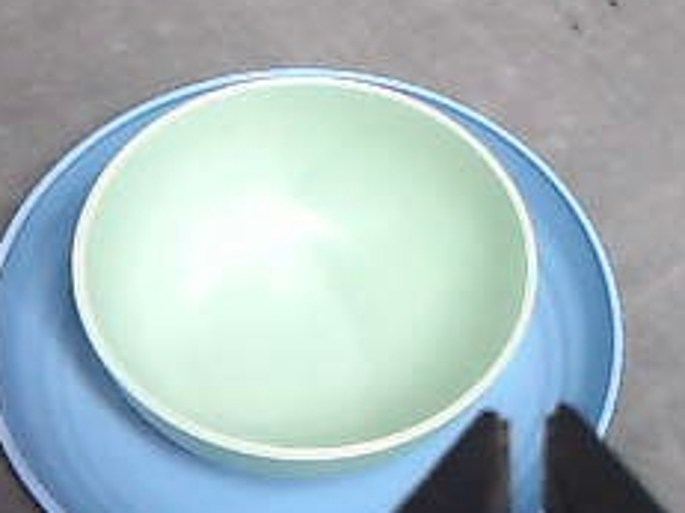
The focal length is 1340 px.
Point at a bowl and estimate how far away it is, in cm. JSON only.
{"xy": [306, 271], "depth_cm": 46.1}
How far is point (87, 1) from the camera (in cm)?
53.0
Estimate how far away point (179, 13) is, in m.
0.533
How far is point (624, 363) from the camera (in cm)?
46.6
